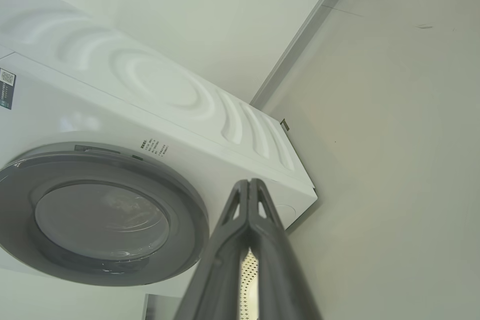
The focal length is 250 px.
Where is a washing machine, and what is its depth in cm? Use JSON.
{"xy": [98, 147], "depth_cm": 45.1}
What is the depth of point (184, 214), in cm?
54.8
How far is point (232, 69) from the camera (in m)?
1.05
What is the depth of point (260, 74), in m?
1.09
